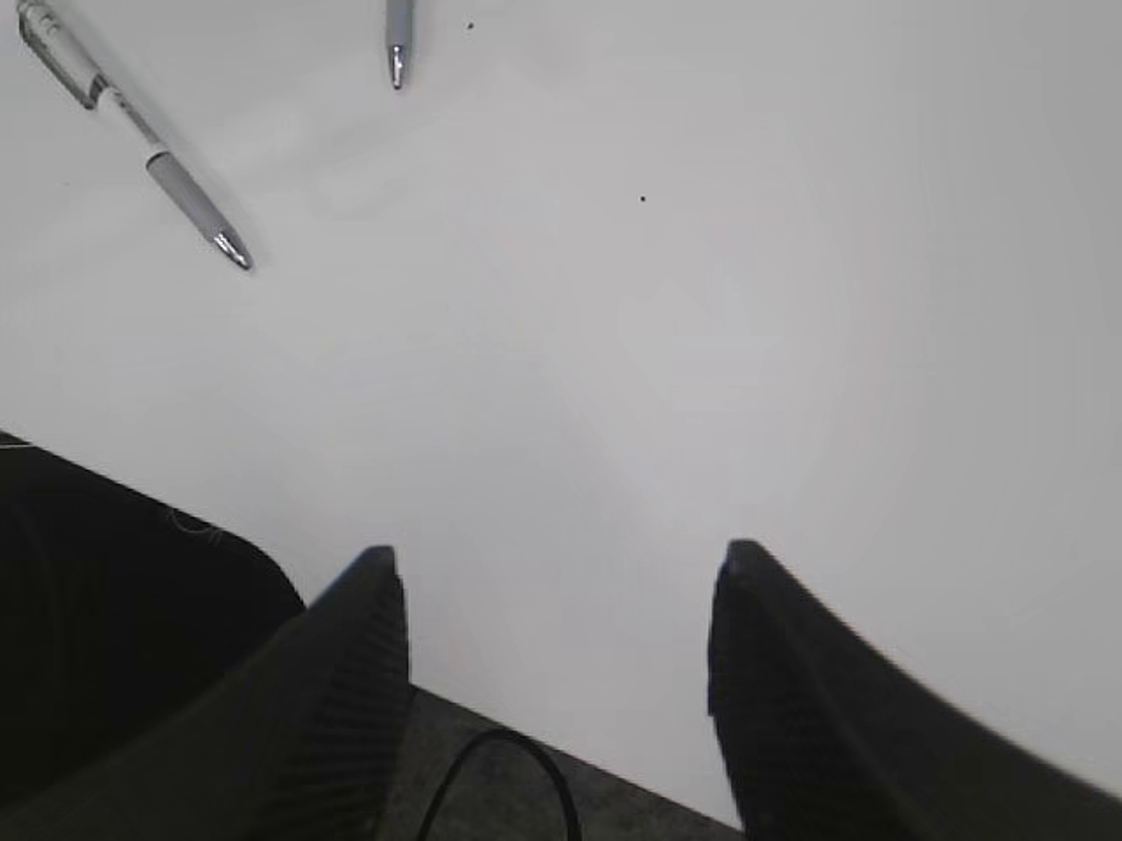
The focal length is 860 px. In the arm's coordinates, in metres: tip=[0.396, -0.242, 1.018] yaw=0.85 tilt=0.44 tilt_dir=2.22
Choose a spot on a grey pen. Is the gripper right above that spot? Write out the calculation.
Grey pen: pixel (44, 34)
Going straight down, the gripper lands at: (492, 453)
Gap right in the picture ~ -0.178 m
Gap up in the picture ~ 0.171 m
Picture right, in the arm's axes = (cos(yaw), sin(yaw)) = (cos(0.85), sin(0.85)) = (0.660, 0.751)
Picture up, in the arm's axes = (-sin(yaw), cos(yaw)) = (-0.751, 0.660)
Move = gap right * picture right + gap up * picture up = -0.178 * (0.660, 0.751) + 0.171 * (-0.751, 0.660) = (-0.246, -0.021) m
Goal = tip + move = (0.396, -0.242) + (-0.246, -0.021) = (0.150, -0.263) m
Distance to move = sqrt((-0.246)**2 + (-0.021)**2) = 0.247 m
Lined up (within 0.02 m)? 0.247 >= 0.02, so no
